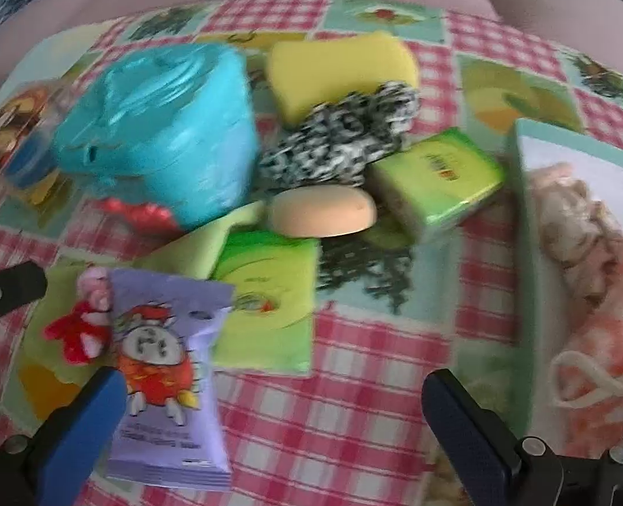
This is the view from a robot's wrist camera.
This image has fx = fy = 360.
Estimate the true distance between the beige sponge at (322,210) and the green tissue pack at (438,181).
Approx. 6.4 cm.

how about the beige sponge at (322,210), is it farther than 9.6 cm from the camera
Yes.

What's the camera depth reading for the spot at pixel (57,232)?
Approx. 20.3 cm.

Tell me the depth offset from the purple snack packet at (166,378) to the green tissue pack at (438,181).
Approx. 3.7 cm.

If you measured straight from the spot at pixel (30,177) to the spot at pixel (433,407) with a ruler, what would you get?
Approx. 31.0 cm.

